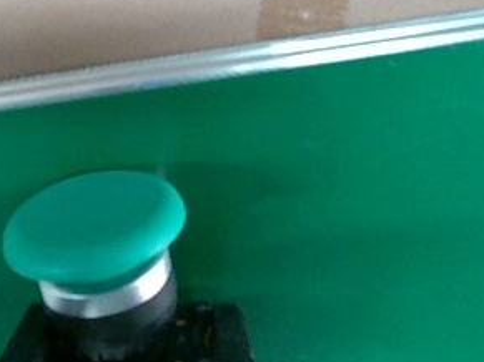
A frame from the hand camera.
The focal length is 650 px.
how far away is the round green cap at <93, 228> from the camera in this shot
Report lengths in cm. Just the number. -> 13.6
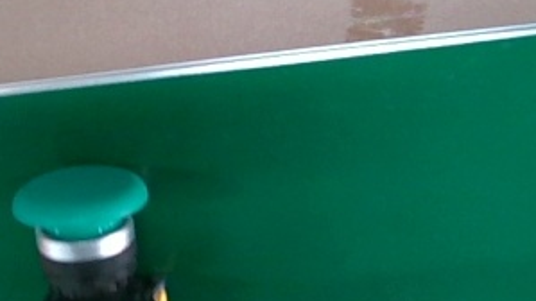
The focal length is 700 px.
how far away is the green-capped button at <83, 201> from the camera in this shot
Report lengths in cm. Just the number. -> 20.3
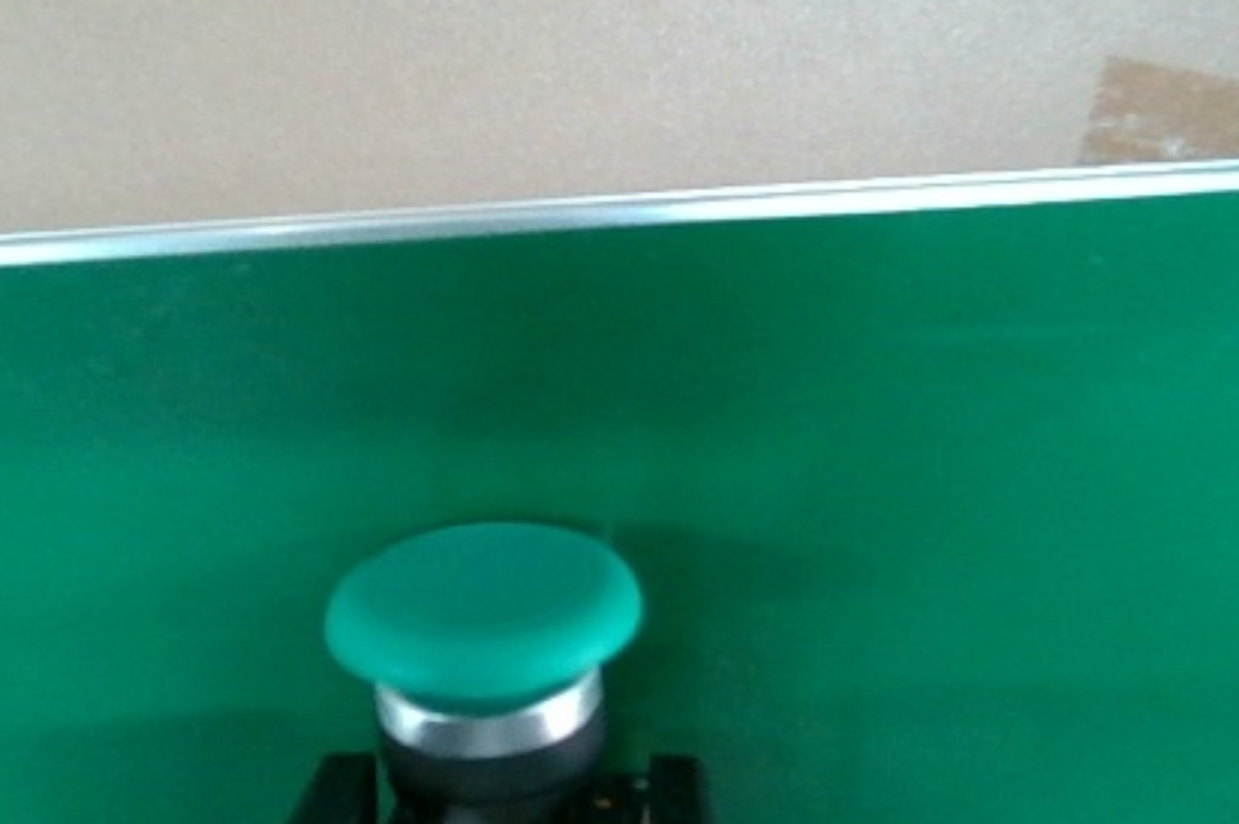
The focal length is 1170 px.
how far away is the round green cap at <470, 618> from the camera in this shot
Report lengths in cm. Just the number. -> 14.1
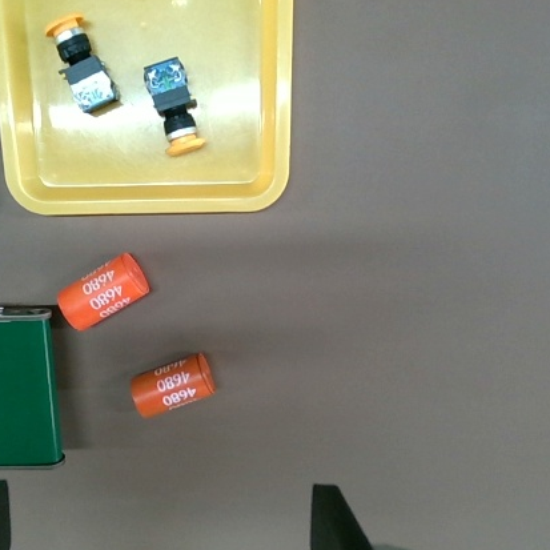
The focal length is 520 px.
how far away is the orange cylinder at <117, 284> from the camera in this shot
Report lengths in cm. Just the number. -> 49.5
